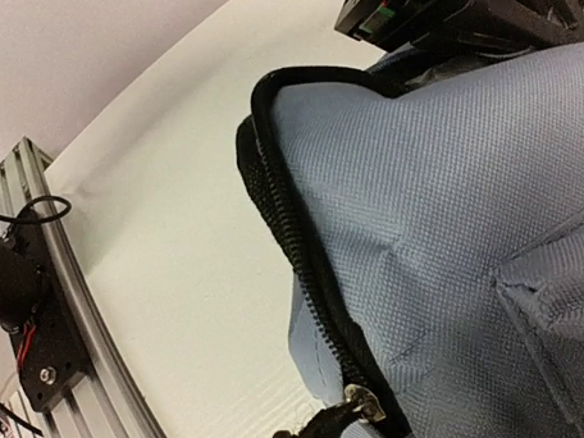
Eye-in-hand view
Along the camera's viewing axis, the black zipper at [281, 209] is 11.5 cm out.
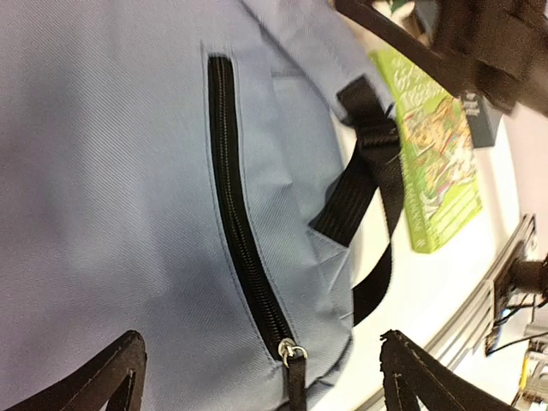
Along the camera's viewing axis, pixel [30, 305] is 11.6 cm out.
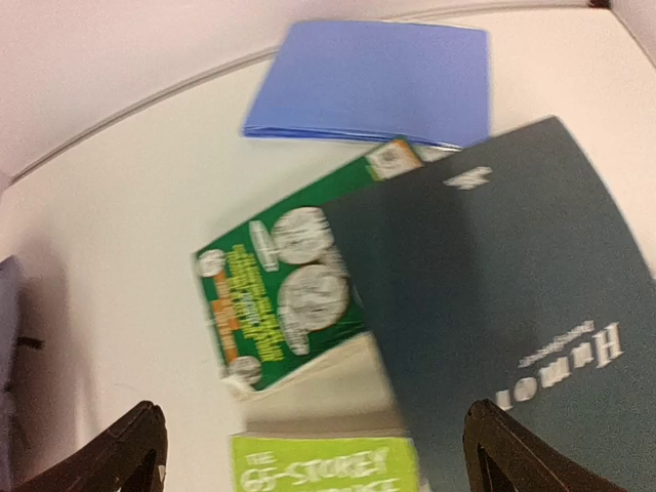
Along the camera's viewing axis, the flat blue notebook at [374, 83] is 31.0 cm out.
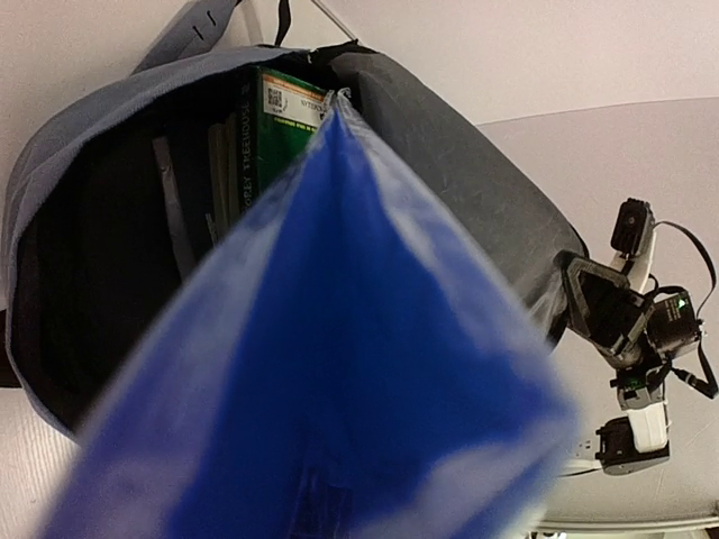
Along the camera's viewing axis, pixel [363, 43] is 63.0 cm out.
